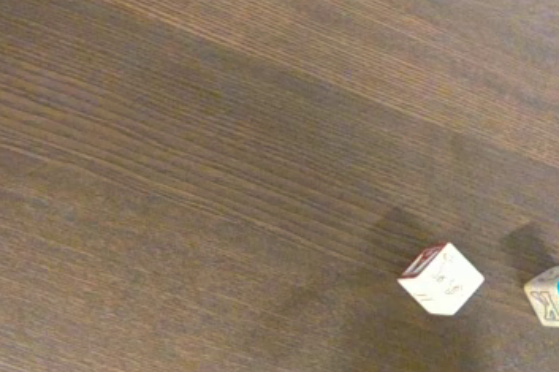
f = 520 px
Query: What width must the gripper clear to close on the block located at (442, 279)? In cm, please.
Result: 3.8 cm or so.
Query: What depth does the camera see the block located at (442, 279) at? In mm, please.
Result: It's roughly 293 mm from the lens.
